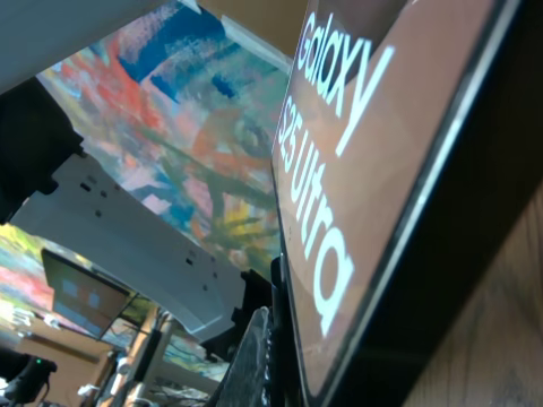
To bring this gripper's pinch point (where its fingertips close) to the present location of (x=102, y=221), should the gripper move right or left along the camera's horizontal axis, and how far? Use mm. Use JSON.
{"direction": "left", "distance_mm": 131}

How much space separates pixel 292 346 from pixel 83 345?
3.765 metres

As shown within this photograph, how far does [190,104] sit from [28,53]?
74.6cm

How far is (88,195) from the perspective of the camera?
28.0 cm

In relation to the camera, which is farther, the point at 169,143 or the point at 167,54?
the point at 169,143

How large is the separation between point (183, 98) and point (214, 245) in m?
0.699

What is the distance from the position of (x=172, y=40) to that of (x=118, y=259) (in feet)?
2.180

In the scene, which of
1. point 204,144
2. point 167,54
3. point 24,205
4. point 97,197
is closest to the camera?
point 24,205

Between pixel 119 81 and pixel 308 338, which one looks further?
pixel 119 81

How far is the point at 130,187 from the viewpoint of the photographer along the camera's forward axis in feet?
4.218

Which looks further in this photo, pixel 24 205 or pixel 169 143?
pixel 169 143

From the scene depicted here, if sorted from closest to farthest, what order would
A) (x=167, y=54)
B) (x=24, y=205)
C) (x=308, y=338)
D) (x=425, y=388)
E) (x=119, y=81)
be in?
(x=308, y=338)
(x=24, y=205)
(x=425, y=388)
(x=167, y=54)
(x=119, y=81)

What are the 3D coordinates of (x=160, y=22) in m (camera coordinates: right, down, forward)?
(-0.238, -0.389, 0.784)

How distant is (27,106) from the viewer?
10.12 inches

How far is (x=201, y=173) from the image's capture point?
3.754 ft

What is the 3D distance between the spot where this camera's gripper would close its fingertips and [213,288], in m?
0.250

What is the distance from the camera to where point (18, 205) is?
0.250 meters

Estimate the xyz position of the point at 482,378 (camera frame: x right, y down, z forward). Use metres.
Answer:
(0.160, 0.133, 0.274)

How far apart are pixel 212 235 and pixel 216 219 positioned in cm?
11.6

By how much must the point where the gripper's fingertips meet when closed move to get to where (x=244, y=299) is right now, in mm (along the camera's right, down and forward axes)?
(-27, 58, 262)

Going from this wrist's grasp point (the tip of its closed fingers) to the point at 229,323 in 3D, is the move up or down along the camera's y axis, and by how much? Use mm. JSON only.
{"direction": "down", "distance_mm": 76}

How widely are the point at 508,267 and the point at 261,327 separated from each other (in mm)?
292

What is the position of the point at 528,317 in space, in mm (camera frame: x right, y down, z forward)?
(189, 84, 265)

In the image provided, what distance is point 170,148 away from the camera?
108.8cm

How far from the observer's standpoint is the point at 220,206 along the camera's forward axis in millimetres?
1259

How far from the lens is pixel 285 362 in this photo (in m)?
0.070

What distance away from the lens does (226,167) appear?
1.097m
